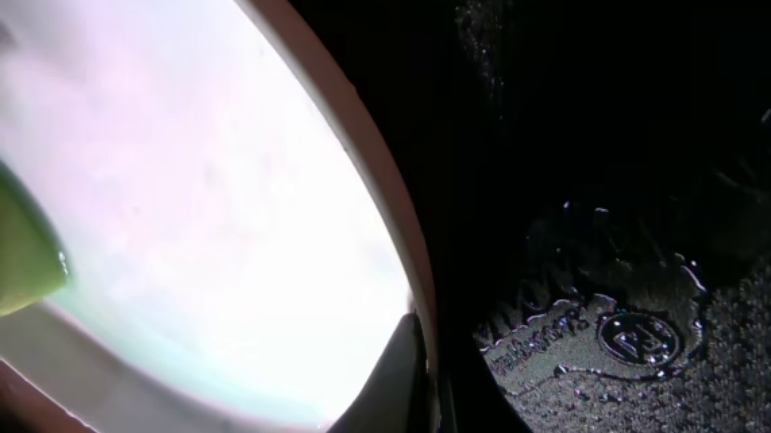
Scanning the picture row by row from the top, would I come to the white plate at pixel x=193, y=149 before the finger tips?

Yes.

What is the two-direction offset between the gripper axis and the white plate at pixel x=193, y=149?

5.5 centimetres left, then 3.7 centimetres up.

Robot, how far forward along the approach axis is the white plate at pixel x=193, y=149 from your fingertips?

2.4 centimetres.

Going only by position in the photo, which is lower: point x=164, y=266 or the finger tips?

The finger tips.

